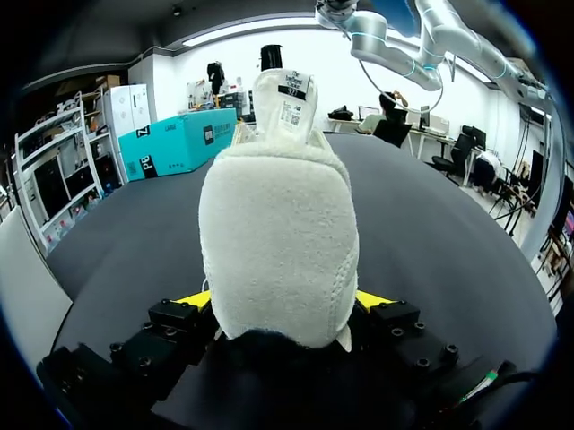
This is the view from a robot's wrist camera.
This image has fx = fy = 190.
- hey which is further back, the point at [178, 249] or the point at [197, 104]
- The point at [197, 104]
- Could you figure out which of the point at [344, 87] and the point at [305, 224] is farther away?
- The point at [344, 87]
- Pick the farther one: the point at [162, 232] or the point at [327, 118].
- The point at [327, 118]
- Distance of the point at [270, 84] from the lens?
- 5.1 inches
- I want to know how far the point at [178, 249] is from the point at [197, 104].
- 145.8 inches
- Estimate the real-world distance between the point at [327, 118] and the point at [162, 232].
- 115.2 inches
